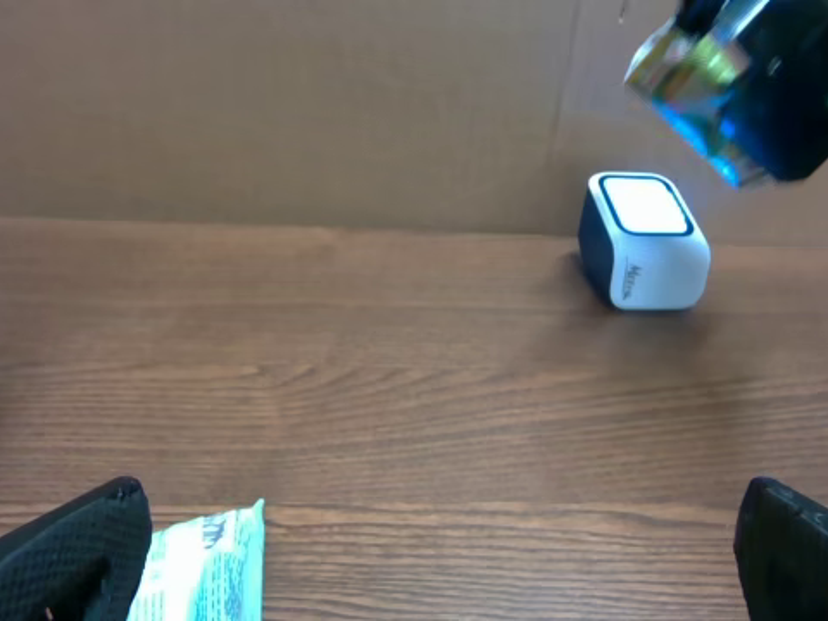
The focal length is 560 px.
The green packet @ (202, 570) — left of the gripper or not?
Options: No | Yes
Yes
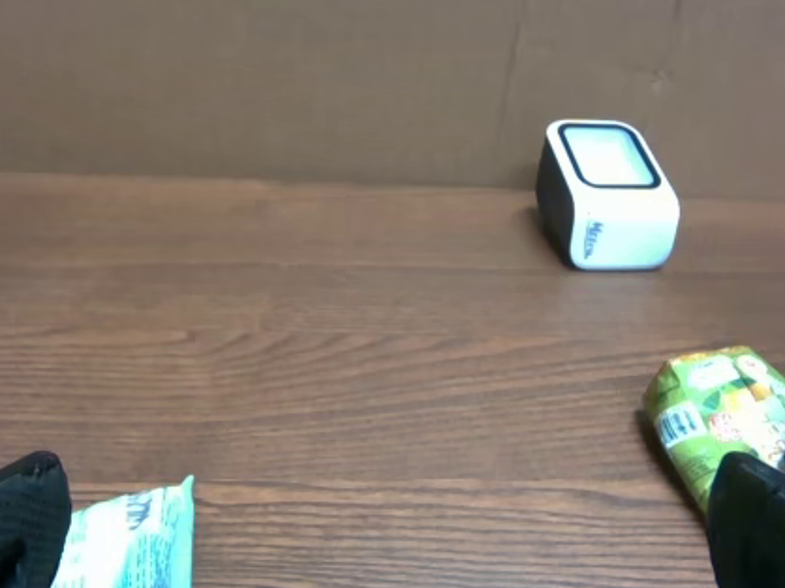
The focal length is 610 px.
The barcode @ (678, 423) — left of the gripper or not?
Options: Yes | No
No
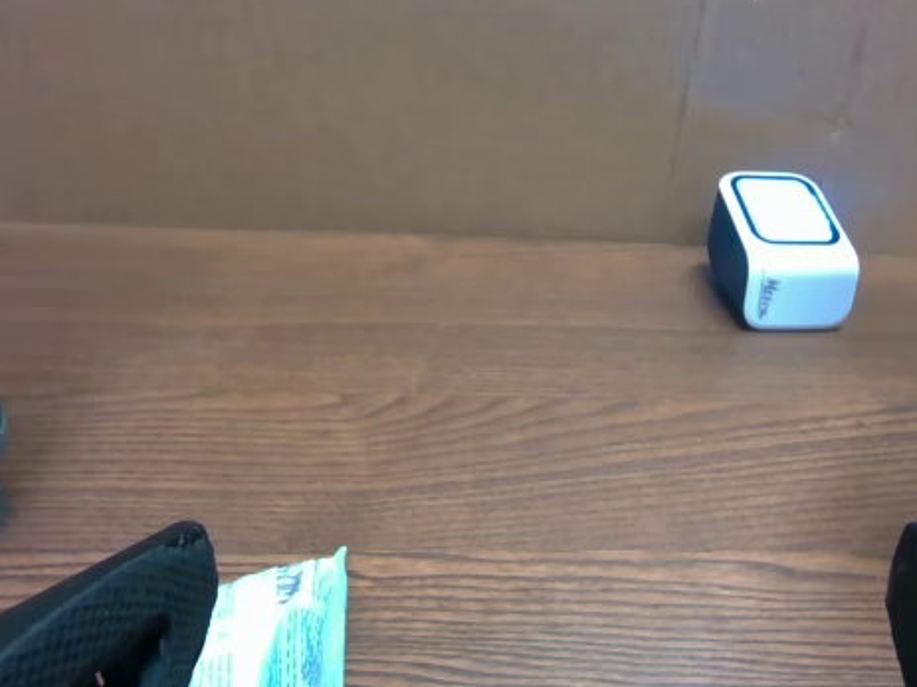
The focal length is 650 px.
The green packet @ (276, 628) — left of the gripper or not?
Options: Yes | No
Yes
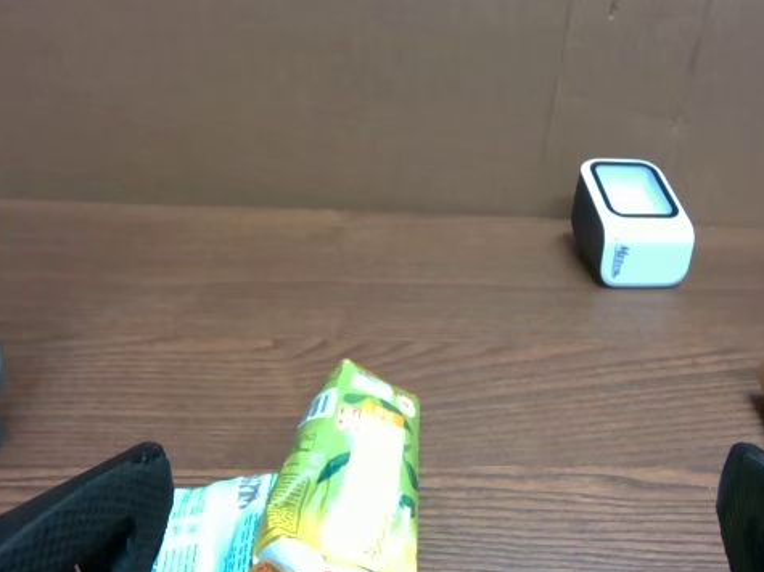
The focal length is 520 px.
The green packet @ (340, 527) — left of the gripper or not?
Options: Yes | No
Yes
